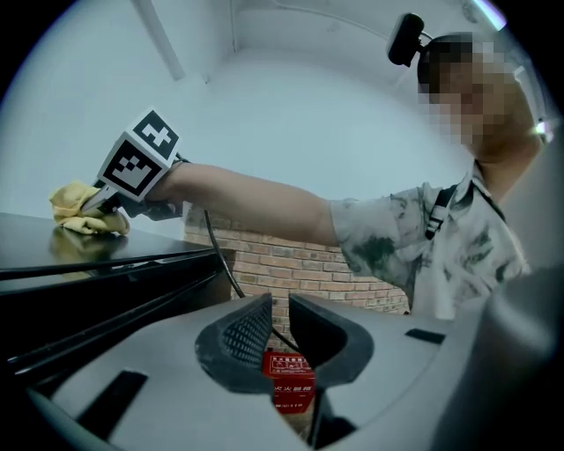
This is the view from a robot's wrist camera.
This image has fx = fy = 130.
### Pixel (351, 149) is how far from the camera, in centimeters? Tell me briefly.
From the viewpoint of this photo, pixel (351, 149) is 65.5 cm away.

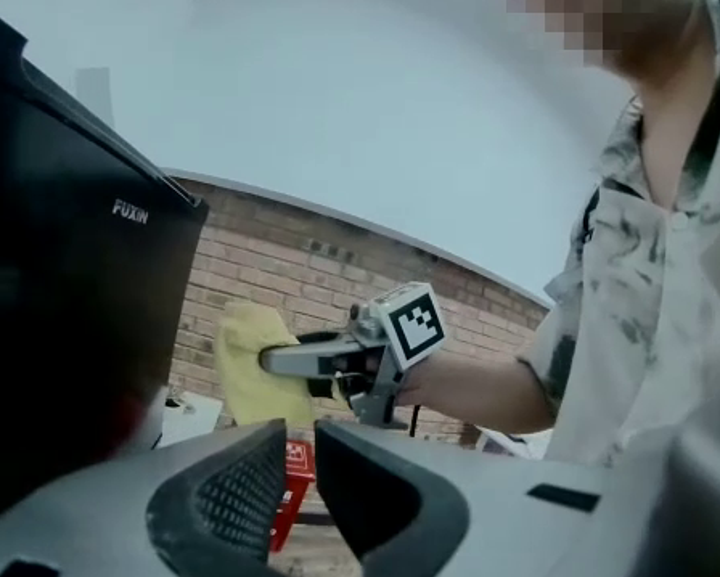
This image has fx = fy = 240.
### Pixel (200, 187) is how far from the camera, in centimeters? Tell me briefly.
From the viewpoint of this photo, pixel (200, 187) is 75.3 cm away.

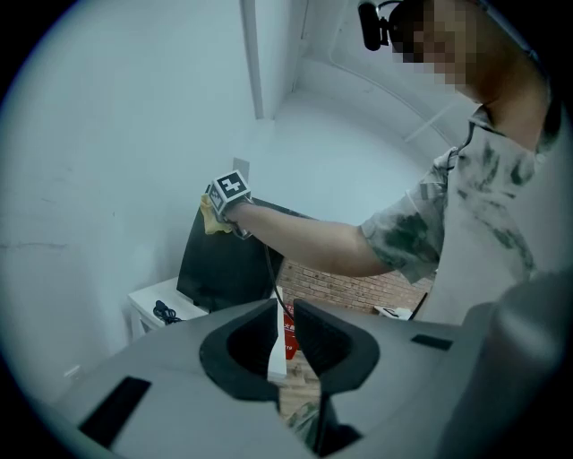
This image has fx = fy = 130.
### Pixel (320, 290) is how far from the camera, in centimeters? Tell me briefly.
From the viewpoint of this photo, pixel (320, 290) is 133.9 cm away.

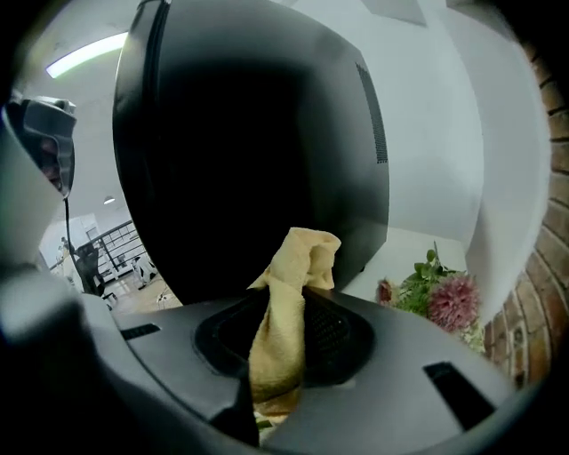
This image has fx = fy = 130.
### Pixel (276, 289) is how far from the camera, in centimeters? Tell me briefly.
From the viewpoint of this photo, pixel (276, 289) is 9.0 cm away.

